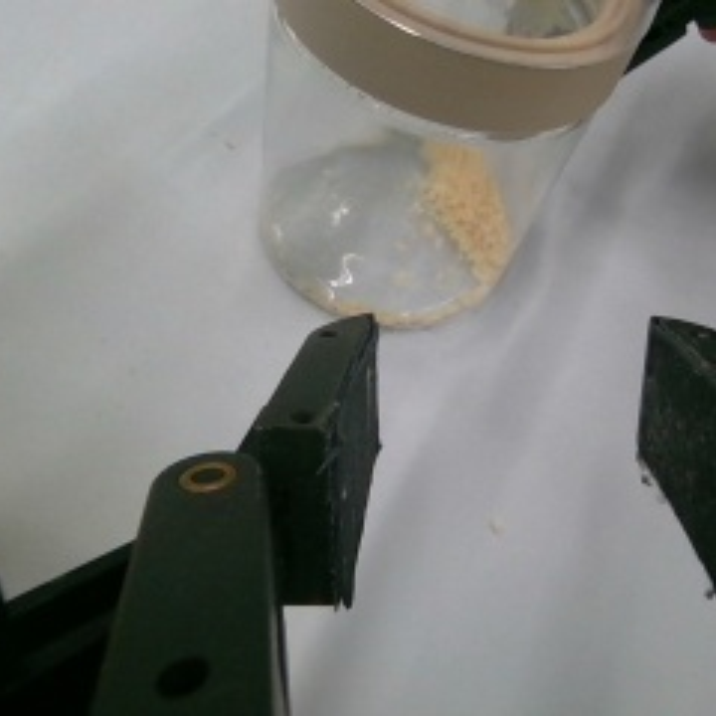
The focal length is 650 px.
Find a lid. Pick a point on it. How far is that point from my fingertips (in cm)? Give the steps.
Where the fingertips would meet: pixel (502, 401), depth ≈ 11.4 cm
Lid: pixel (502, 67), depth ≈ 12.1 cm
Forward = object depth - fingertip depth = 12.1 - 11.4 = 0.7 cm
Right of the fingertips ≈ 0.1 cm
Down from the fingertips ≈ -6.2 cm
Straight-line distance = √(forward² + right² + down²) = √(0.7² + 0.1² + (-6.2)²) = 6.2 cm
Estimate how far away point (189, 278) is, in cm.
18.2
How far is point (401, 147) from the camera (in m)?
0.140
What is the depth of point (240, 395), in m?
0.170
